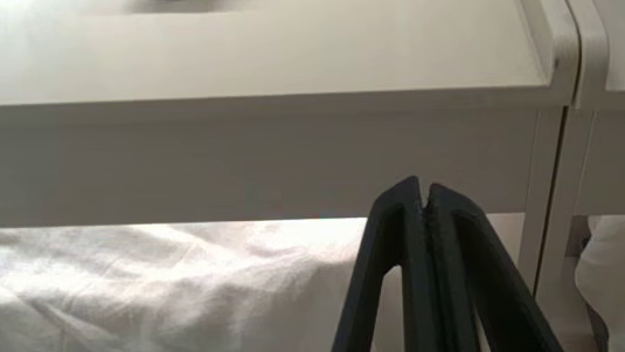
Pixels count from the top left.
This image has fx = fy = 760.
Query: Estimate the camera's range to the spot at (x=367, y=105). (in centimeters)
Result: 44.5 cm
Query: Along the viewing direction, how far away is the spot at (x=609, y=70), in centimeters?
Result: 44.3 cm
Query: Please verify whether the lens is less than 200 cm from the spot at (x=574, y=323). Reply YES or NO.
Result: YES
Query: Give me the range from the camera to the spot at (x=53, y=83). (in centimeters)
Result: 47.3 cm
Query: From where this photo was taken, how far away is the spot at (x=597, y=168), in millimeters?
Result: 472 mm
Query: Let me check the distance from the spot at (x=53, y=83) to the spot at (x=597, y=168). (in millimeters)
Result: 339 mm
